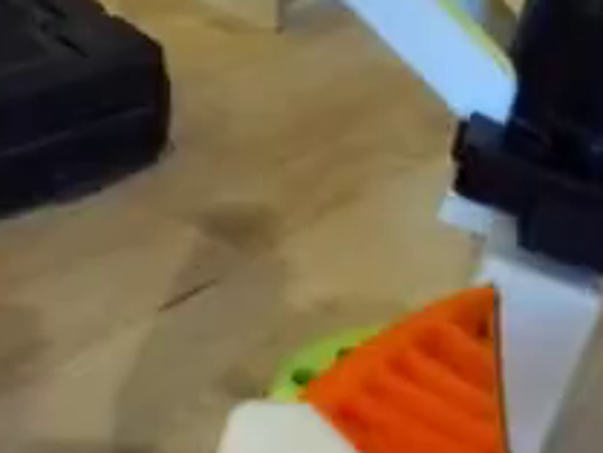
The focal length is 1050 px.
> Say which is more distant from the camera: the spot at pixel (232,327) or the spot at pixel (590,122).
spot at pixel (232,327)
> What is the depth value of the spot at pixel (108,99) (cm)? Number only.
47.5
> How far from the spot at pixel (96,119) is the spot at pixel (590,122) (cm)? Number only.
28.0
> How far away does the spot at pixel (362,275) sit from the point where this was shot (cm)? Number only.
45.2
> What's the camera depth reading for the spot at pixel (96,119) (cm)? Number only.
47.7
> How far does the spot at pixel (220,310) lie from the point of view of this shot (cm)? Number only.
43.2
